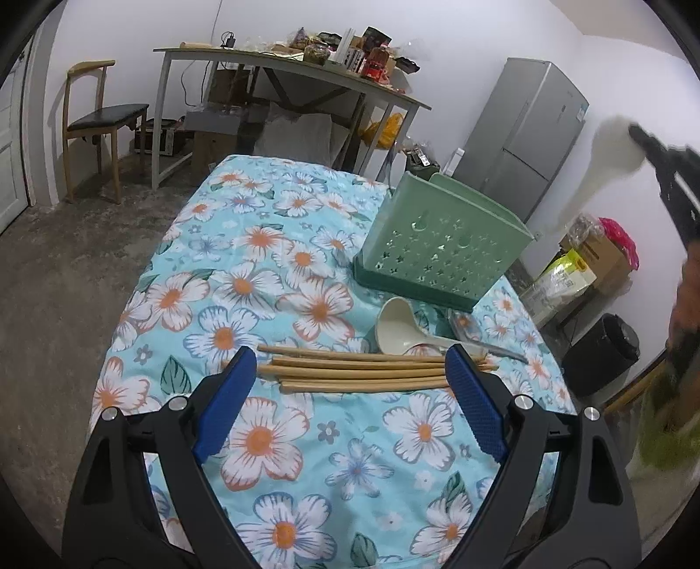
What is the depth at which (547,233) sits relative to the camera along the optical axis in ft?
6.01

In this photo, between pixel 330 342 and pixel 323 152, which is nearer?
pixel 330 342

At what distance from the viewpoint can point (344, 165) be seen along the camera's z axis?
1.74m

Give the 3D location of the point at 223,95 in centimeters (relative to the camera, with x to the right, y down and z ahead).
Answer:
(-83.5, -119.3, 131.0)

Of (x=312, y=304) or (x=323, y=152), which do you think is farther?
(x=323, y=152)

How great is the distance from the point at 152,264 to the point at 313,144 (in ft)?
4.62

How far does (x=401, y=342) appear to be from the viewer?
0.26 metres

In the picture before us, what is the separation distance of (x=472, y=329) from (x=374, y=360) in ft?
0.56

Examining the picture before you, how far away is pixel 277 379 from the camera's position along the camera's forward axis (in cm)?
18.7

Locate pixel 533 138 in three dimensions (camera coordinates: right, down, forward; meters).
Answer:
(1.367, -1.054, 1.480)

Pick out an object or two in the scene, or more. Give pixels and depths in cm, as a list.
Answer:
- flowered cloth (263,280): 23.9 cm
- green utensil basket (442,250): 28.4 cm
- metal spoon (470,326): 32.6 cm
- cream ladle (400,328): 25.6 cm
- grey fridge (525,140): 150.3 cm
- cluttered table (280,66): 75.3 cm

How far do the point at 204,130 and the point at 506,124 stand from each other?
2033 millimetres

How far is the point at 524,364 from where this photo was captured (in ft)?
1.02

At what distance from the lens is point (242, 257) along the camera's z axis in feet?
0.83

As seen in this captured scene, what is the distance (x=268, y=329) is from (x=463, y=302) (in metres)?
0.26

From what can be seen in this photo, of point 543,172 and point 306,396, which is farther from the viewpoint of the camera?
point 543,172

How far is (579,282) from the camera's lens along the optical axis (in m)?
1.12

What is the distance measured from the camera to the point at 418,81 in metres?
1.74
